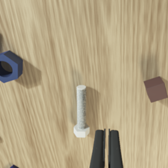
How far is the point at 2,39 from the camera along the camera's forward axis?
7.53 inches

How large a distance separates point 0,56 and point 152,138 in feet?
0.628

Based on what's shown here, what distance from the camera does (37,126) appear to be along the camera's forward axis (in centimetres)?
23.4

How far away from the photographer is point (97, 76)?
0.200 metres

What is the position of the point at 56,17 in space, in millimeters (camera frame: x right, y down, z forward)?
(-25, -60, 178)

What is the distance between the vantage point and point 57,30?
0.600 ft

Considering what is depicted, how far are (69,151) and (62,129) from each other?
0.119 feet

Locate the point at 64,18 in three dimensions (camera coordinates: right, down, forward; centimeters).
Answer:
(-1.7, -6.0, 17.8)

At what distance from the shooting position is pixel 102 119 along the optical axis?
22.3cm

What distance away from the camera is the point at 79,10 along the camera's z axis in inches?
6.83

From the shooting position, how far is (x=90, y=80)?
203 mm

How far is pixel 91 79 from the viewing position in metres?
0.202

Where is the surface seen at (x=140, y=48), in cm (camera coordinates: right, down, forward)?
(5.5, -3.5, 18.4)

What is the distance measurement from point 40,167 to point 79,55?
16.6 centimetres

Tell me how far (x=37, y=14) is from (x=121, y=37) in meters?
0.079

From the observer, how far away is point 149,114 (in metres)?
0.216

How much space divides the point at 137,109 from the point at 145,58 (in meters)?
0.062
